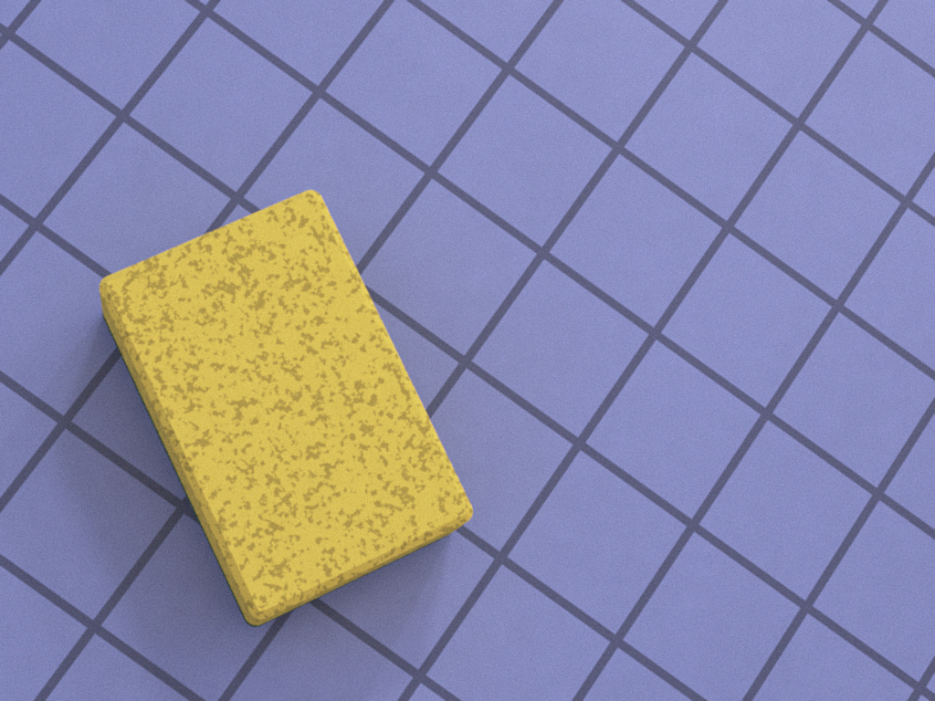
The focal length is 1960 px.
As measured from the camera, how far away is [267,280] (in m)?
0.532

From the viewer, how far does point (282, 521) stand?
520 mm

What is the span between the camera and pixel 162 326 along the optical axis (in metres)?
0.525

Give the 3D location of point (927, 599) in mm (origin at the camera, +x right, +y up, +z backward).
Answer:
(137, -74, -582)

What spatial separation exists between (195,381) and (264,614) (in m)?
0.065

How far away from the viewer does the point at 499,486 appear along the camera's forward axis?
1.867 ft

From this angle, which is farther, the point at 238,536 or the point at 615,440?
the point at 615,440

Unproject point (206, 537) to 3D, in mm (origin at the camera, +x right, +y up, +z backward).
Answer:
(-73, -52, -548)

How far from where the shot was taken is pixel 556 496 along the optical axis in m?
0.571

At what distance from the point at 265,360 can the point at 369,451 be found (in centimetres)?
3.7

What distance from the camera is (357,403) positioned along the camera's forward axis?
529mm

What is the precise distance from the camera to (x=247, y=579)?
51.5cm

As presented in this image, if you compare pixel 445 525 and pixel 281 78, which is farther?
pixel 281 78

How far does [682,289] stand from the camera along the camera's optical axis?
589mm

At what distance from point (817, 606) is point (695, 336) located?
8.8 centimetres

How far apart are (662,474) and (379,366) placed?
99 millimetres

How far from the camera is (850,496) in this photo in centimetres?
58.5

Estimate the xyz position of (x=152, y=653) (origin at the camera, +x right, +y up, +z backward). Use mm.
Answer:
(-88, -84, -545)

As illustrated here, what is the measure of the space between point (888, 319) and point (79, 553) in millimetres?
251

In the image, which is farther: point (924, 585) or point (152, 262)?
point (924, 585)

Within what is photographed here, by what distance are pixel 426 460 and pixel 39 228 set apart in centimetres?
13.4
